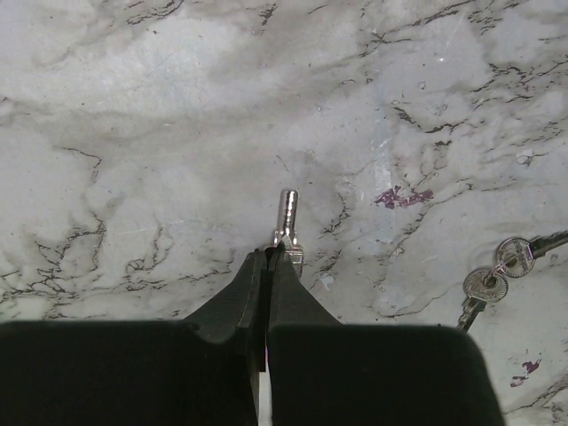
Query: So how far away from us is the surface at (182,277) in this picture?
Result: 156 millimetres.
Query: How far away does the surface at (34,199) sit from the point where this was shot?
Result: 138 millimetres.
Query: What is the depth value of the surface at (14,110)?
Result: 127 millimetres.
Query: In this picture, how far from the camera is the surface at (28,247)?
Result: 145 millimetres.
Query: Give me the depth of the surface at (401,227).
Result: 155 millimetres.
Query: Camera-to-surface at (352,90) range?
Result: 133 millimetres.
Query: What's the camera depth reading for the surface at (97,191)?
Result: 139 millimetres.
